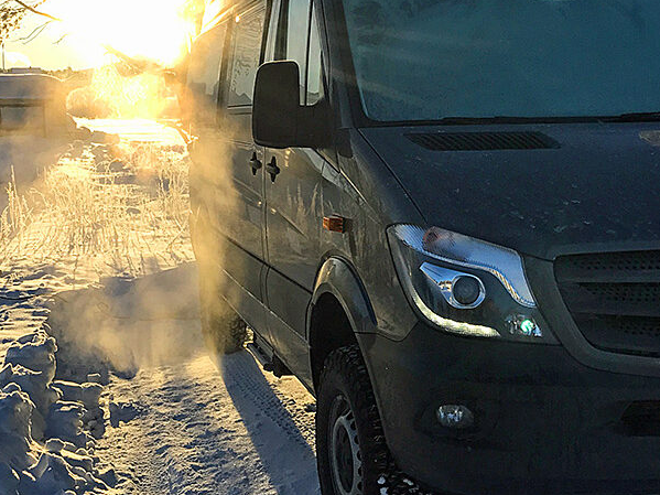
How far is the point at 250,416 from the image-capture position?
218 inches

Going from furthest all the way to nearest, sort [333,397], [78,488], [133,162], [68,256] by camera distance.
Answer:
[133,162], [68,256], [78,488], [333,397]

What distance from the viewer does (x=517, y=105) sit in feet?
12.4

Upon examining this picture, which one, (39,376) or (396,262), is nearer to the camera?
(396,262)

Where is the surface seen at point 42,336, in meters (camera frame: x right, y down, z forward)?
(-1.95, 0.60, 6.53)

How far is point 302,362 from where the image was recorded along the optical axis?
4.34 meters

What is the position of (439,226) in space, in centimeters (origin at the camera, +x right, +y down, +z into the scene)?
(34, -7, 300)

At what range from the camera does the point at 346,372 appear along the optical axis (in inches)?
138

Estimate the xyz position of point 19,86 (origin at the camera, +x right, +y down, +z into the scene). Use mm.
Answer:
(-13206, -6836, 40717)

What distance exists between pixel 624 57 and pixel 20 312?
4.96m

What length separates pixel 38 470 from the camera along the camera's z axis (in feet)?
14.1

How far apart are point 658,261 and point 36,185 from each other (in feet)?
62.6

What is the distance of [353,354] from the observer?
3.52 meters

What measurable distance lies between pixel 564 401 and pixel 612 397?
14 cm

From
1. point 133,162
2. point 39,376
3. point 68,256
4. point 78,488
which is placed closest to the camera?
point 78,488

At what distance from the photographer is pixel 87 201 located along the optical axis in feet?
40.6

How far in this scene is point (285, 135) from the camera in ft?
12.5

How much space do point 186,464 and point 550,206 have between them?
2.58 metres

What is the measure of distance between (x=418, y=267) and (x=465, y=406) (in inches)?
17.6

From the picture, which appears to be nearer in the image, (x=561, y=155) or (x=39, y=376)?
(x=561, y=155)

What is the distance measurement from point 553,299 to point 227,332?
165 inches

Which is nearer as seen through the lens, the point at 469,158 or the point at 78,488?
the point at 469,158

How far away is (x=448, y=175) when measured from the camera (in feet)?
10.5
